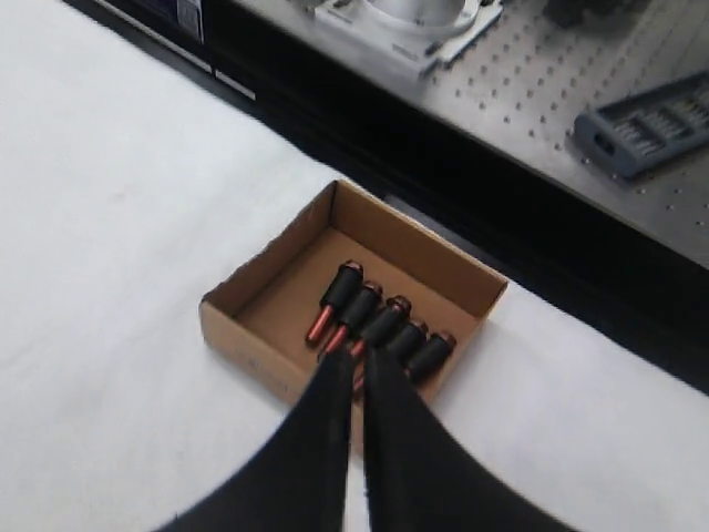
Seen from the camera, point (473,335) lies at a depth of 15 inches.
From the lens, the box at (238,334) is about 13 inches away.
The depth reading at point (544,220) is 18 inches.
